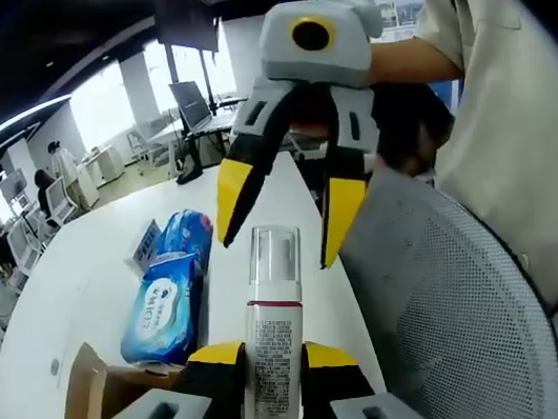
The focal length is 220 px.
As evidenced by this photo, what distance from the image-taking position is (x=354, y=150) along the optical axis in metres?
0.120

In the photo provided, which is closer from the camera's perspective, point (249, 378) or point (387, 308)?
point (249, 378)

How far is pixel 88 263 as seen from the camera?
0.434 m

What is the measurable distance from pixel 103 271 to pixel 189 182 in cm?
39.2

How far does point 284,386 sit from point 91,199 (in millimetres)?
3974

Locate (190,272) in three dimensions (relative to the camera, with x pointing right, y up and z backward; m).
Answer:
(-0.135, -0.092, -0.308)

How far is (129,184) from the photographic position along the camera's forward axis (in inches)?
119.36

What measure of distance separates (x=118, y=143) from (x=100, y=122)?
2.312ft

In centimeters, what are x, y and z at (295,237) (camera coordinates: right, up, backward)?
(0.9, -1.5, -11.8)

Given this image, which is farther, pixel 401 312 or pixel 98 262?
pixel 98 262

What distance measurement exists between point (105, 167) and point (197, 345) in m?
4.684

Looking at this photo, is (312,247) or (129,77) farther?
(129,77)

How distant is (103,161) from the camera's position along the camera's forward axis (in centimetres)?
329.8

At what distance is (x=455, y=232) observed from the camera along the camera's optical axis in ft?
0.604

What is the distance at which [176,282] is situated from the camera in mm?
293

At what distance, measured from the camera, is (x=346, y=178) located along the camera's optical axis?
114 mm

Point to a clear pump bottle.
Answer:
(273, 335)

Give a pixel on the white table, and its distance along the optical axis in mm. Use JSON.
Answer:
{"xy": [85, 272], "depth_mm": 407}

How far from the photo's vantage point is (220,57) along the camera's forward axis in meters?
3.201
